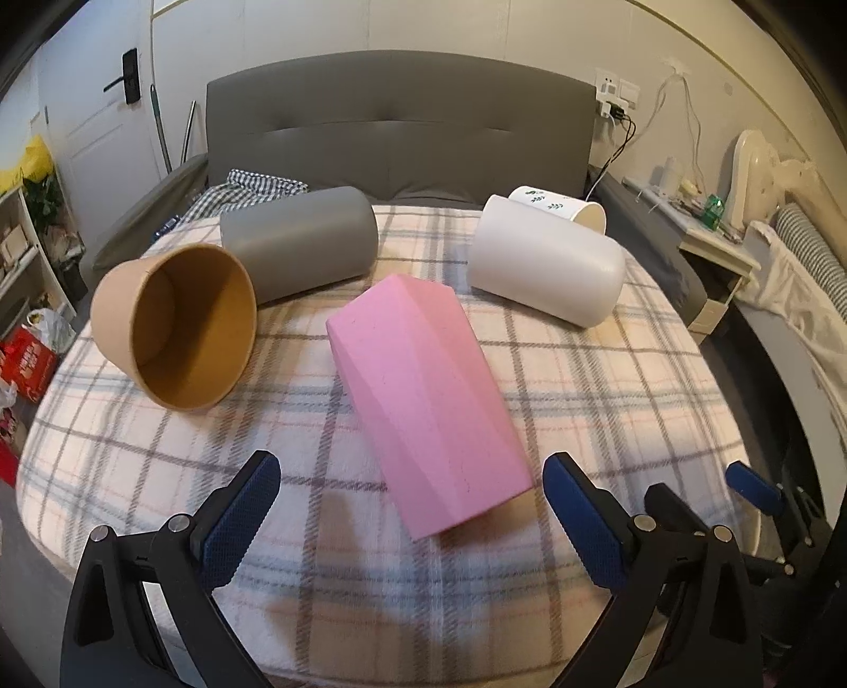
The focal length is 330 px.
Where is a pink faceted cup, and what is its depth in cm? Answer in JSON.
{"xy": [424, 397], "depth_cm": 10.9}
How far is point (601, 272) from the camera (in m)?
0.17
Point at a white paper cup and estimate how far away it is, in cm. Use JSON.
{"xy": [561, 207], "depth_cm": 23.0}
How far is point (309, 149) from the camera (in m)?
0.74
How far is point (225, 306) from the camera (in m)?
0.18
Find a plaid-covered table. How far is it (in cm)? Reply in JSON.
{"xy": [609, 403], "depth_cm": 17.6}
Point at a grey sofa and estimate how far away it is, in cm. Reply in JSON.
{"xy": [397, 127], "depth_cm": 70.3}
